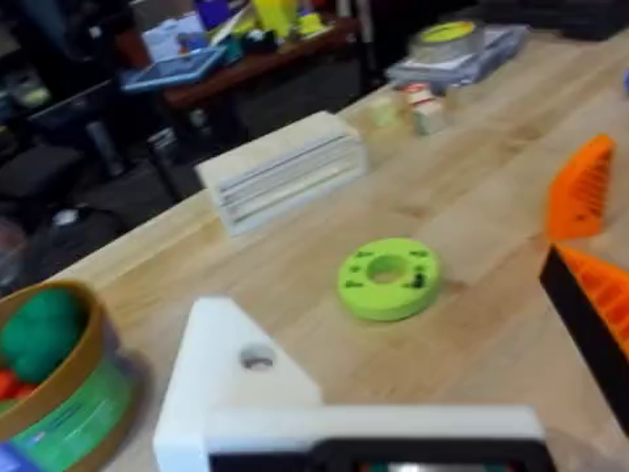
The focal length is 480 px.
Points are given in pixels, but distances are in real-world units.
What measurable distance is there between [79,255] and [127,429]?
231.5 cm

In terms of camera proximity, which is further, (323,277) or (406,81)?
(406,81)

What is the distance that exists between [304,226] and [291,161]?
89 millimetres

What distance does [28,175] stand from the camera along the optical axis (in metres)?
2.194

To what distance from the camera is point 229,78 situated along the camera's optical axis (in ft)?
4.801

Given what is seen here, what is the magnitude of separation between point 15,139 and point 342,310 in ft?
9.868

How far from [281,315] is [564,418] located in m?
0.235

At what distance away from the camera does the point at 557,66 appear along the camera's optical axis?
0.677 m

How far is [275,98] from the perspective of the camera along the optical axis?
136.94 inches

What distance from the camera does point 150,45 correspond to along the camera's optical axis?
176.4 cm

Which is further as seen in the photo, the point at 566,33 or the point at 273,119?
the point at 273,119

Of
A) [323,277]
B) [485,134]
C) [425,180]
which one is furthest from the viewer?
[485,134]

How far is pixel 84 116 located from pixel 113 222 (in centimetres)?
89.3

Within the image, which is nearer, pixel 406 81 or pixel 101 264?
pixel 101 264

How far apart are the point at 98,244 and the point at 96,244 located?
0.065ft

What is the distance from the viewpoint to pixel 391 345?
0.371 meters

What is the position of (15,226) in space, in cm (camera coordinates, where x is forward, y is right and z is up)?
(271.0, -168.5, 5.5)

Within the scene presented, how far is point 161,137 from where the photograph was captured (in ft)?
10.437

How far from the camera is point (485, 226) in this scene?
1.481 ft

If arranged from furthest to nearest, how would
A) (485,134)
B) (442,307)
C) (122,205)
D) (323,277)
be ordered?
(122,205), (485,134), (323,277), (442,307)

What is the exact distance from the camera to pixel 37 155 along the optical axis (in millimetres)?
2369

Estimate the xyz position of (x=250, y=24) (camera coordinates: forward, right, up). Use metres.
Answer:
(1.726, -0.228, 0.759)

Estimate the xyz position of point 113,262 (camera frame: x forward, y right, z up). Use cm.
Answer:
(58.2, -24.4, -3.3)
